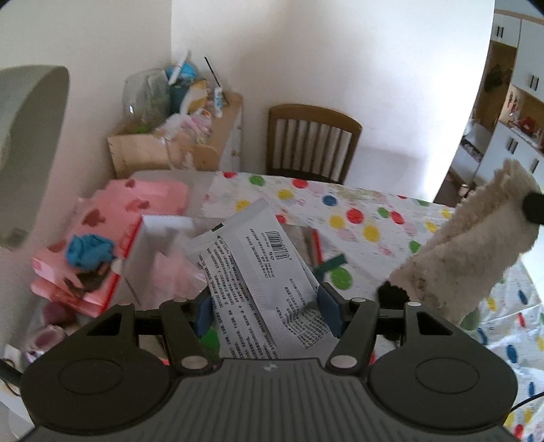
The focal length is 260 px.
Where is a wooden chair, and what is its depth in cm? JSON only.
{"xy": [311, 143], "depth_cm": 122.8}
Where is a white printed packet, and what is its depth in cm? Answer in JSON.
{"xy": [258, 265], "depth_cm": 14.4}
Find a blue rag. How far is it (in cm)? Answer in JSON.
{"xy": [88, 252], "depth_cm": 38.7}
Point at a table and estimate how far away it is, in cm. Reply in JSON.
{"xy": [357, 218], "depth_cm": 58.1}
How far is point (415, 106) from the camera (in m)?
1.064
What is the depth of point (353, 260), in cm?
48.9
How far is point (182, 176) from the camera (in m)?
0.587
